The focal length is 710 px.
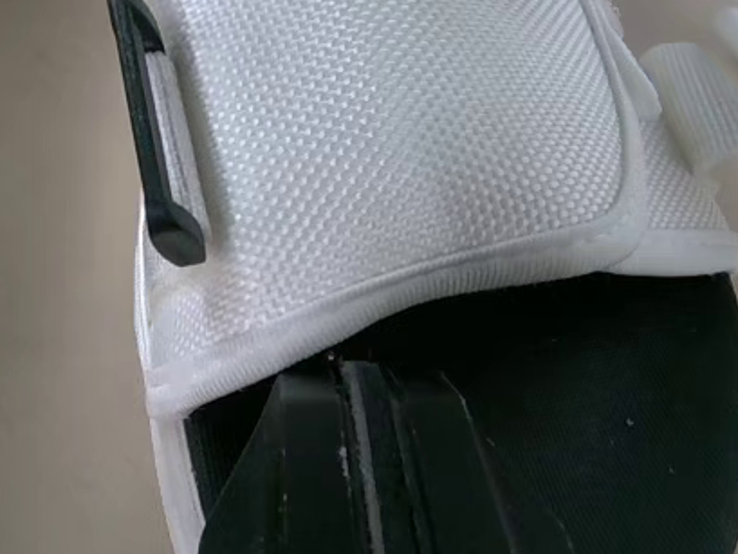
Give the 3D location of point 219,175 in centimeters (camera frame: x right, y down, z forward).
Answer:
(-2.0, -1.3, 9.1)

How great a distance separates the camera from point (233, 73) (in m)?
0.10

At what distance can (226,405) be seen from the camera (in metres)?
0.09

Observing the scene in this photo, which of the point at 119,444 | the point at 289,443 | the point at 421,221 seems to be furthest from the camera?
the point at 119,444

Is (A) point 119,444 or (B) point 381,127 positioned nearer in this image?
(B) point 381,127

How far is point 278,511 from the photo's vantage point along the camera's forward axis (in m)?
0.06

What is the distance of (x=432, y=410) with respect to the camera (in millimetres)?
73

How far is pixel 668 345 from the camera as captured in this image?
119 millimetres

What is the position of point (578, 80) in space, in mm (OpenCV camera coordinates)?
(31, -29, 110)

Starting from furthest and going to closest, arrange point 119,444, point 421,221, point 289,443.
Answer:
point 119,444, point 421,221, point 289,443

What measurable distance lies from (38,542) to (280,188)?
74 mm

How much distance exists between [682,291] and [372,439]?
78 mm

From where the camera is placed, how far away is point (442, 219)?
0.09 m

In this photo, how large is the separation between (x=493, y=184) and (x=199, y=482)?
0.06 metres

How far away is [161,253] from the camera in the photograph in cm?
8.5

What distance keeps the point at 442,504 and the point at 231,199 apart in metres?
0.05

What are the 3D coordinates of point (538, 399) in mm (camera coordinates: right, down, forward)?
(24, 18, 105)

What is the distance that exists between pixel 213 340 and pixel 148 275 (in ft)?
0.06

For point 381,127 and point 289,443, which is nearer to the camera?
point 289,443

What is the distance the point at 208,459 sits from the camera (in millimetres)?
90

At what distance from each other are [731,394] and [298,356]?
0.254 ft

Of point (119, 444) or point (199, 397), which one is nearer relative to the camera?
point (199, 397)

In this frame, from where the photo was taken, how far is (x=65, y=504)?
4.53 inches
